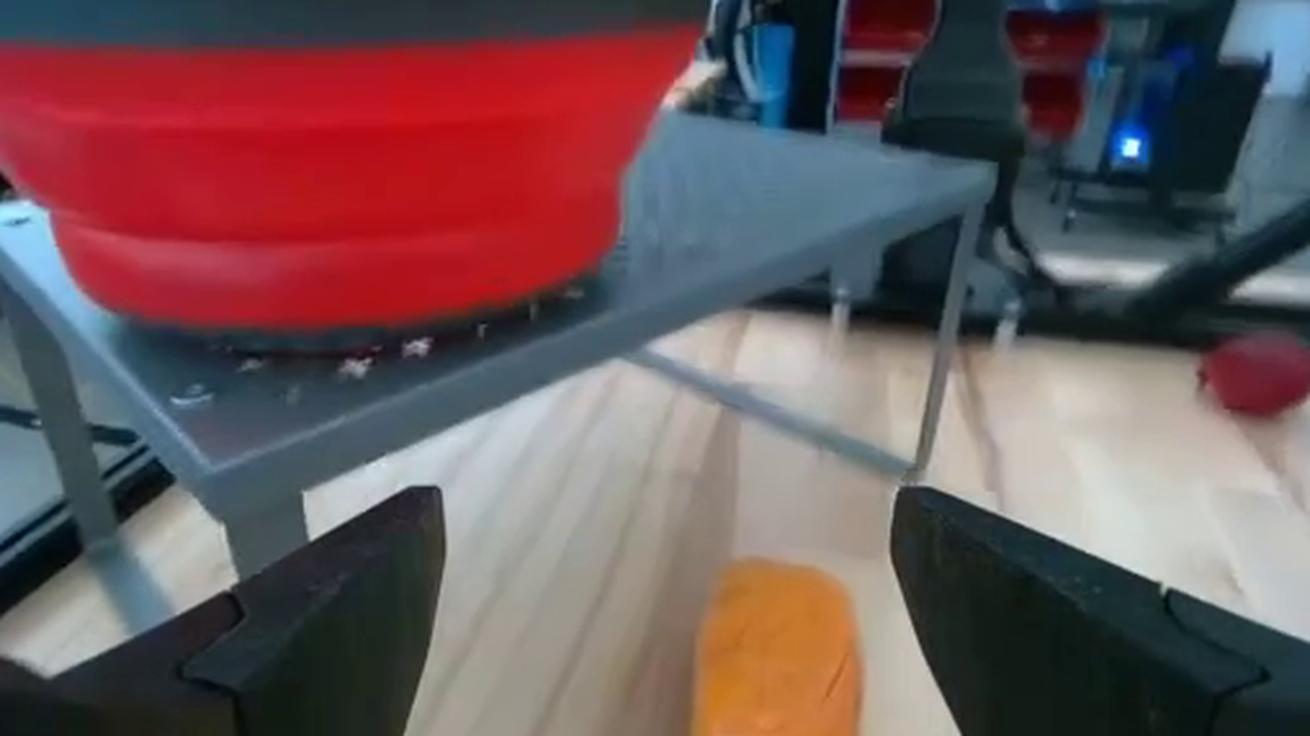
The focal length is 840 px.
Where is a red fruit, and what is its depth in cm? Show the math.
Location: (1257, 369)
Endpoints: (1259, 335), (1259, 415)
Apparent size = 415 - 335 = 80 px
Real size ≈ 4.4 cm
Distance from the camera = focal length * real size / apparent size = 840 * 4.4 / 80 = 46.2 cm
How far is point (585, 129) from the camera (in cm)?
16.4
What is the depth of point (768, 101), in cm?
360.7
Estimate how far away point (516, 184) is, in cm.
16.3
